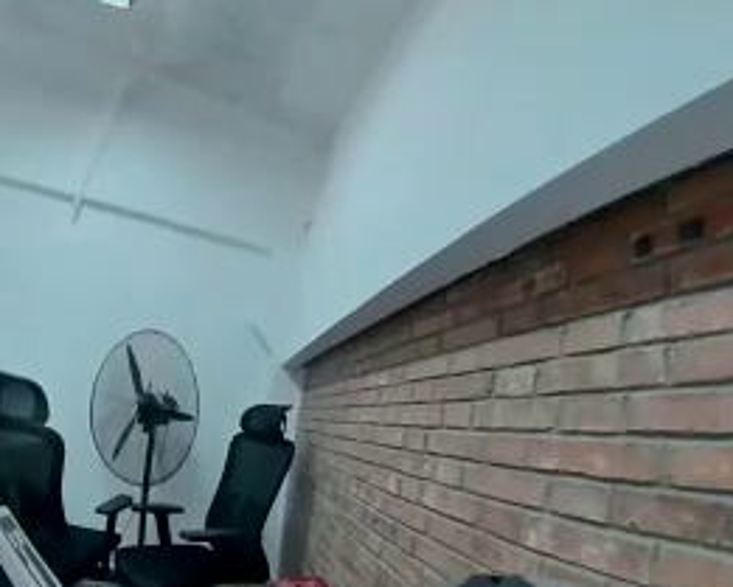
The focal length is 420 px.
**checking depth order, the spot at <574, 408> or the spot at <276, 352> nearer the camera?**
The spot at <574, 408>.

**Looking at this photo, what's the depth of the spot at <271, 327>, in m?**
2.80 m.

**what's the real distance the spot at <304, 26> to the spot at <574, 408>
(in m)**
2.58 m.

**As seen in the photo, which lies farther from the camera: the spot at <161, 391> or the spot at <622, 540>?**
The spot at <161, 391>.

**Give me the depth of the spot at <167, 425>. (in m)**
2.18 m.

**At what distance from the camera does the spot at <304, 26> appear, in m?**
2.36 m.

